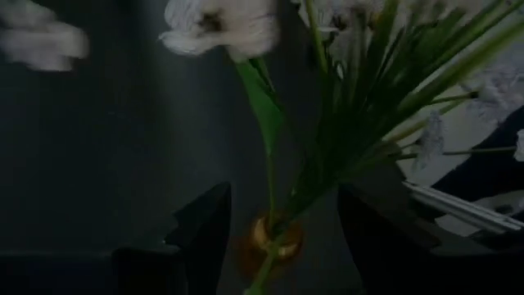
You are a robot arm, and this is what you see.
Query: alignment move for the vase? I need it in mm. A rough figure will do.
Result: Left by 22mm, down by 152mm.
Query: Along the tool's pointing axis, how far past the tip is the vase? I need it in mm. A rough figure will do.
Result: 156mm.
